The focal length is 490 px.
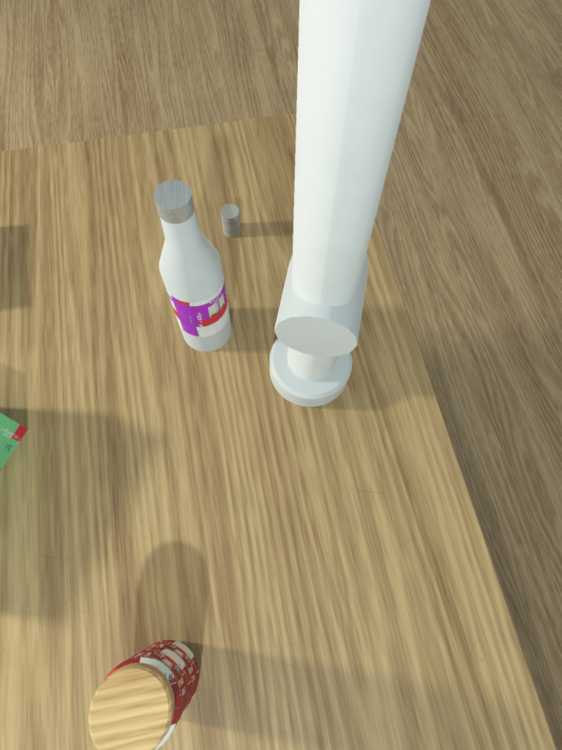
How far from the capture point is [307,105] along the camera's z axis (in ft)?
0.780

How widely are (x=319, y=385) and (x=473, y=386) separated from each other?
1.170m

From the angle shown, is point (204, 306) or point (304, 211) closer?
point (304, 211)

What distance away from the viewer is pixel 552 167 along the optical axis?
1.917 meters

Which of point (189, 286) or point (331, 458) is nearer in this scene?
point (189, 286)

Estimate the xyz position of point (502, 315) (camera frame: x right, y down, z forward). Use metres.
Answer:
(0.754, -0.203, 1.659)

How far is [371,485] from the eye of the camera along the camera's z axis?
1.748ft

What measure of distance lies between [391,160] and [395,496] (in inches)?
67.69

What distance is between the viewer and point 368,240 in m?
0.335

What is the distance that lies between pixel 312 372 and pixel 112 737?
345 mm

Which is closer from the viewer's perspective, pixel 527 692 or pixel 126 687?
pixel 126 687

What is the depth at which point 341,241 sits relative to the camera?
12.38 inches

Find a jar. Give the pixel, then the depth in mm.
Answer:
(143, 698), 342 mm

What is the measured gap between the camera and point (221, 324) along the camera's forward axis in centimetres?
54.8

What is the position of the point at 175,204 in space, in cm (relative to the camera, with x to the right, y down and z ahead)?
(-8.3, -13.4, 38.3)

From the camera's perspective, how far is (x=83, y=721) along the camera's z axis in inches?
17.55

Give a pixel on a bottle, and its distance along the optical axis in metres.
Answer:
(192, 270), 0.446 metres

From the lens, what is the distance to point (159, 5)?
2.239m

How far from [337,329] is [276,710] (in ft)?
1.167
